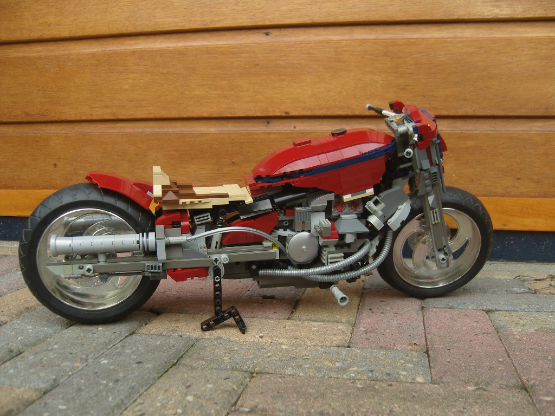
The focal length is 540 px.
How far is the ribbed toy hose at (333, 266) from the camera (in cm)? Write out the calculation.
Opposite edges: (258, 275), (393, 234)
Real size ≈ 14.8 cm
Size in the image = √((393 - 258)² + (275 - 234)²) = 141 px
Distance from the camera = focal length × real size / size in the image = 540 × 14.8 / 141 = 56.7 cm
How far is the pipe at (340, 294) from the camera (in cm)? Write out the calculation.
Opposite edges: (329, 288), (347, 304)
Real size ≈ 2.5 cm
Size in the image = √((347 - 329)² + (304 - 288)²) = 24 px
Distance from the camera = focal length × real size / size in the image = 540 × 2.5 / 24 = 56.2 cm
